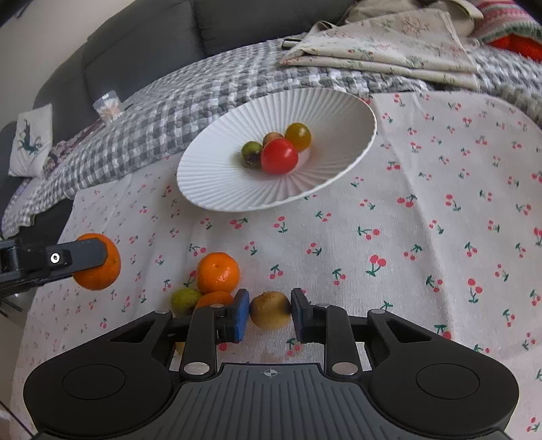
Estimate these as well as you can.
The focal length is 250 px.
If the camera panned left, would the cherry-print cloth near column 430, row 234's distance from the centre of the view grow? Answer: yes
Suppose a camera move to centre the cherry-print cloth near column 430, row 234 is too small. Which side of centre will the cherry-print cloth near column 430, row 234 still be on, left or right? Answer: right
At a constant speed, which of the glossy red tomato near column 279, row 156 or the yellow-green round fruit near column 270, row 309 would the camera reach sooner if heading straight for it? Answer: the yellow-green round fruit
